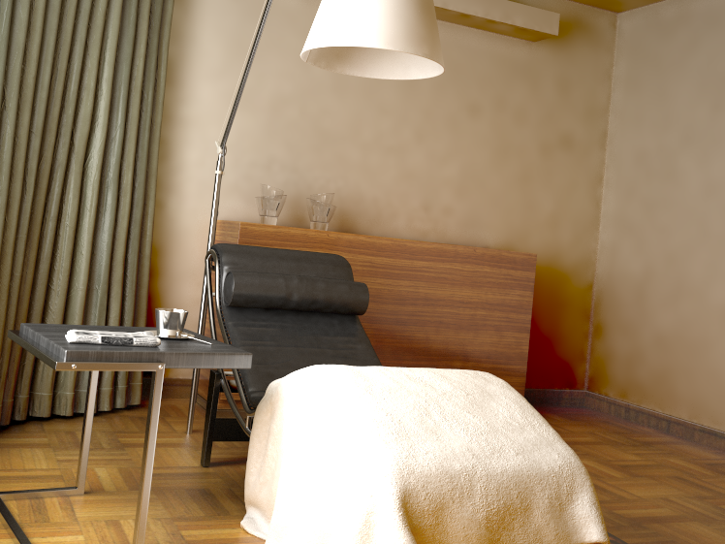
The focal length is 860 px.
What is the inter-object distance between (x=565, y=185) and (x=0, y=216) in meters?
3.37

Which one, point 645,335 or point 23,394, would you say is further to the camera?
point 645,335

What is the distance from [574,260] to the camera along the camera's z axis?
530 centimetres

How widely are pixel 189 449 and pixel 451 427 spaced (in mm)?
1506

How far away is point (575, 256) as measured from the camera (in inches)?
209

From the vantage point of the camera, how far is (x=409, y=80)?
4.73 meters

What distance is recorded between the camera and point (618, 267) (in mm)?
5200

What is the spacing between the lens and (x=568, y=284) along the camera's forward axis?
530cm

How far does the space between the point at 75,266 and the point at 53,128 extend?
0.60 meters

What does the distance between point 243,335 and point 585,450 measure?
1.88 metres

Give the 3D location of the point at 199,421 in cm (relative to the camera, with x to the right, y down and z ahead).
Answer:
(-72, 66, 386)

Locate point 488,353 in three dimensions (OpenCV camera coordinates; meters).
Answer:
(0.66, 0.42, 4.55)

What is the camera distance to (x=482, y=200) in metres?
4.99

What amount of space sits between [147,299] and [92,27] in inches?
49.1

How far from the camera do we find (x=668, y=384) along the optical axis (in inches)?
189

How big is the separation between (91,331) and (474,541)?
1.16 meters

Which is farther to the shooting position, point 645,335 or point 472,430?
point 645,335

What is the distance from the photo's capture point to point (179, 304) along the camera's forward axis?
4277mm

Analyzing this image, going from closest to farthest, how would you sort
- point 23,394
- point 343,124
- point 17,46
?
1. point 17,46
2. point 23,394
3. point 343,124

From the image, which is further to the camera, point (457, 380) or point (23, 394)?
point (23, 394)

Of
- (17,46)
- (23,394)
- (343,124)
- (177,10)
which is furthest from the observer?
(343,124)

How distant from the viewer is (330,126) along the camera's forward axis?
4.55 meters

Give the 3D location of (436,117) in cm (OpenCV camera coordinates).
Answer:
(42, -88, 482)
